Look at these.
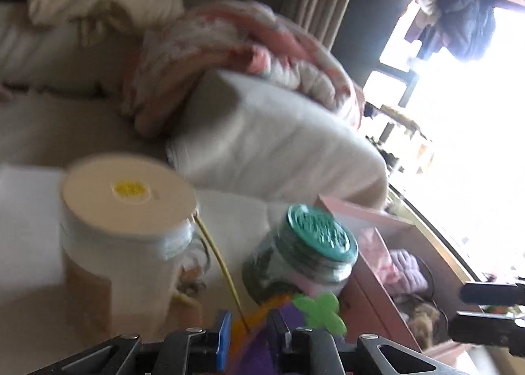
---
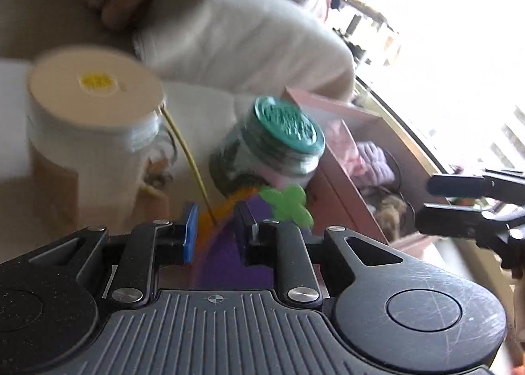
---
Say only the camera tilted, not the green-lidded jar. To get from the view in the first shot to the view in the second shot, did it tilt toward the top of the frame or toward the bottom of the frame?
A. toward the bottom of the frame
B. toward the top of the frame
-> A
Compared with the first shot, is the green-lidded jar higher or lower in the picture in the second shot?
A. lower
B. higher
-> B
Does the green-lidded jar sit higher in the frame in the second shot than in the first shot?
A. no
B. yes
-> B
